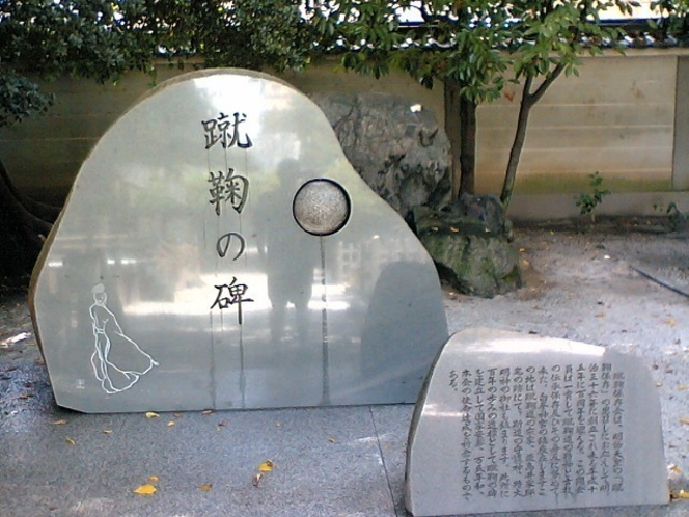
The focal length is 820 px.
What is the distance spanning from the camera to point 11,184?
29.1 feet

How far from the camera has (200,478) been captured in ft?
14.5

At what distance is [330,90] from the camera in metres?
10.6

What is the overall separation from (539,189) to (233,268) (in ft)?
22.3

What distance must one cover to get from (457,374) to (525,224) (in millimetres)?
7314

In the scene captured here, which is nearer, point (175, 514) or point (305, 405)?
point (175, 514)

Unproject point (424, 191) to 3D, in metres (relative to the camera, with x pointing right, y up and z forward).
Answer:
(0.86, 0.72, 8.83)

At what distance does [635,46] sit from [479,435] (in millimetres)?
8333

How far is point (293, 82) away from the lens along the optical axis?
10562mm

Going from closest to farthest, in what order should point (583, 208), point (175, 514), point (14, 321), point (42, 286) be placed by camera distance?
point (175, 514) → point (42, 286) → point (14, 321) → point (583, 208)

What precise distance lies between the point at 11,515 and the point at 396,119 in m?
5.82

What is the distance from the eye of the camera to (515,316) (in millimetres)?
7375

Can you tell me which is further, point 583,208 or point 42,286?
point 583,208

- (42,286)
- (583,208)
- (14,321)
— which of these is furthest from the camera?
(583,208)

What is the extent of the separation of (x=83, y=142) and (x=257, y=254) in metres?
6.10

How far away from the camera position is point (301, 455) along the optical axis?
185 inches

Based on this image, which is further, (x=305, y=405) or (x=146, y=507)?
(x=305, y=405)

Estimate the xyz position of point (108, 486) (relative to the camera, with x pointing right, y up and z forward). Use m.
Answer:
(-1.24, -1.20, 4.33)

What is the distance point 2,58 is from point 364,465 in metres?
5.19

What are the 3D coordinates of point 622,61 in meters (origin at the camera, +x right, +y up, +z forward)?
(3.70, 2.62, 10.95)

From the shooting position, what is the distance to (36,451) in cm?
476

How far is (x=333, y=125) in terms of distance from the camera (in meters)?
8.55

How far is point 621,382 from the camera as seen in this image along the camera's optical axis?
4.01m
